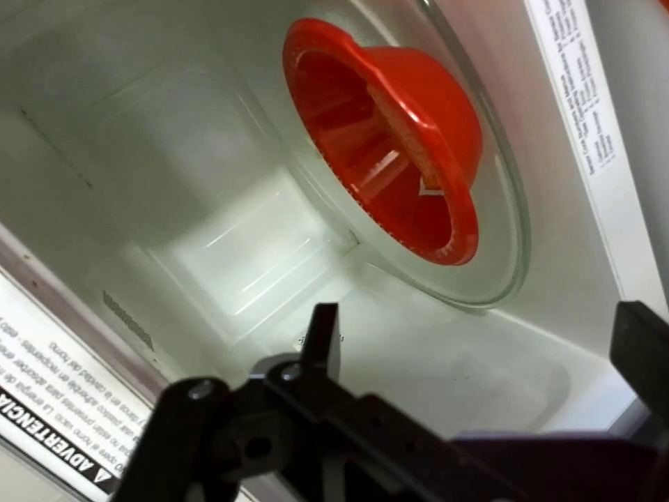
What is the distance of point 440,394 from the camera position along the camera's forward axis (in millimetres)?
429

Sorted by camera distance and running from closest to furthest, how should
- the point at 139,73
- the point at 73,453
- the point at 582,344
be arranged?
the point at 73,453
the point at 582,344
the point at 139,73

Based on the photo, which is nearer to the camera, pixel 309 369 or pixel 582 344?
pixel 309 369

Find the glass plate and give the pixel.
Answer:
[501, 238]

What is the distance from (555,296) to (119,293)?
0.347m

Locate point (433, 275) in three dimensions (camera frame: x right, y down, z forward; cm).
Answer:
(9.2, 2.3, 46.5)

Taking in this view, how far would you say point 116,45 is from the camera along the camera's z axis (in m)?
0.537

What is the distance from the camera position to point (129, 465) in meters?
0.090

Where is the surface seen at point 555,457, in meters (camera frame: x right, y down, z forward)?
(0.039, 0.037, 0.087)

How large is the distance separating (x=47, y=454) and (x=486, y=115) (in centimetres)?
22.1

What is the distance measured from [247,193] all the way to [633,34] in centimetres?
47.8

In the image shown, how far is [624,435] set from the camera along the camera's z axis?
311mm

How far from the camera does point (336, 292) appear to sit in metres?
0.634

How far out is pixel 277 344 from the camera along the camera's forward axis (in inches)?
24.61

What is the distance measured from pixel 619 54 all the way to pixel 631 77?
13 mm

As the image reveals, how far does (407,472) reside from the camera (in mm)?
78

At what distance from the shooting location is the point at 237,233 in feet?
2.122

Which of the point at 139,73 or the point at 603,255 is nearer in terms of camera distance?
the point at 603,255
